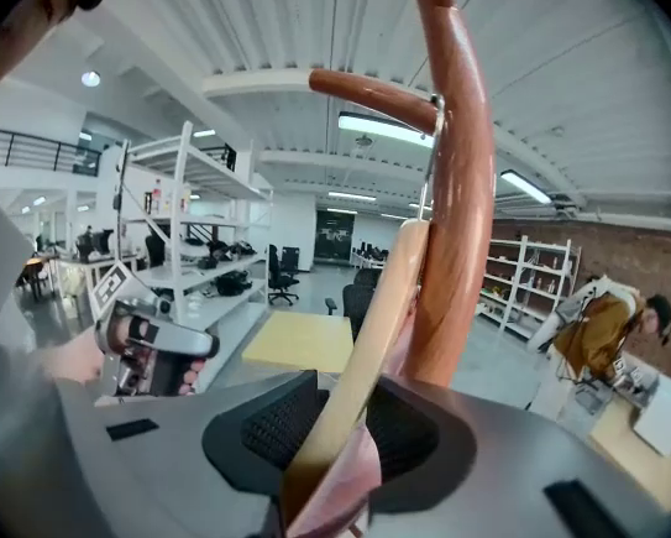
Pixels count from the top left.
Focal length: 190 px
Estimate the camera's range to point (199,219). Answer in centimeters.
The camera is 107.6 centimeters from point (199,219).
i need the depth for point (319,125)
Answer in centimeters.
I'd say 217.2 centimeters.
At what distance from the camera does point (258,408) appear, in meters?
Close to 0.060 meters.
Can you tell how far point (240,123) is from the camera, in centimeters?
Approximately 201.3 centimeters.
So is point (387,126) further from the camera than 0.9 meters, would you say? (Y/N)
Y
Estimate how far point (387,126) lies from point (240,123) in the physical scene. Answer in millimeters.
I get 1929 millimeters.
